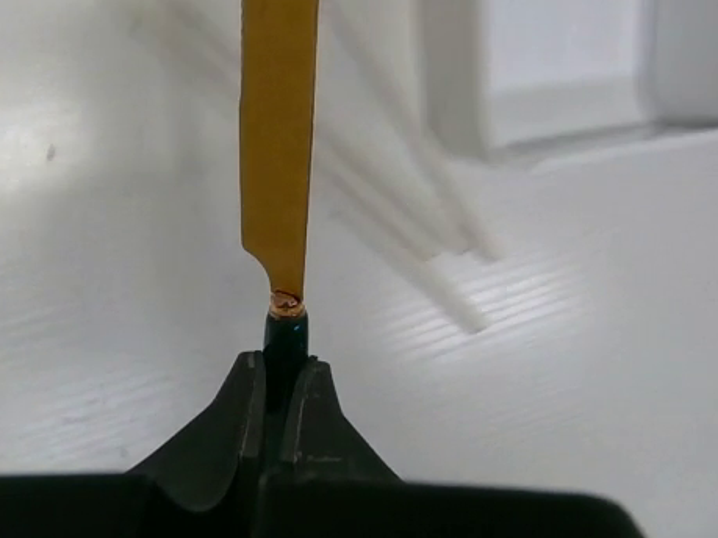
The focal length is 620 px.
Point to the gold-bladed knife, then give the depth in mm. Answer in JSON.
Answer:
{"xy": [280, 111], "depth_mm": 114}

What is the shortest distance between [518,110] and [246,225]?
165mm

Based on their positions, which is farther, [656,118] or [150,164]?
[656,118]

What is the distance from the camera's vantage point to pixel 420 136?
245 mm

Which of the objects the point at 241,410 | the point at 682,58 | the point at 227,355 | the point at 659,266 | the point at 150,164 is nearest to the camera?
the point at 241,410

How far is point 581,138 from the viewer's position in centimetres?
26.9

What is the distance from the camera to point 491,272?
27.2cm

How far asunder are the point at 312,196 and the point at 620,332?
0.560 feet

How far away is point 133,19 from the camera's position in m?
0.199

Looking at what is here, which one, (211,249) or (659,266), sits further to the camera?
(659,266)

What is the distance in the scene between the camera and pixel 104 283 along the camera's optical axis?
21.5cm

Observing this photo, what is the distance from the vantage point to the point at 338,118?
23.2 cm

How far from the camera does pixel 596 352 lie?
0.304m

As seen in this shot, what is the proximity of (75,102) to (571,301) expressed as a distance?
0.734ft

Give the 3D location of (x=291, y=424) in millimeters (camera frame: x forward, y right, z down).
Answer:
(98, -11, 25)

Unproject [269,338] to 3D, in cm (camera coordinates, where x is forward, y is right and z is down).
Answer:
(13.3, -2.0, 1.5)

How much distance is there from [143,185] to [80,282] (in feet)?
0.136

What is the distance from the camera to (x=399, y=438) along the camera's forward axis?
0.277m
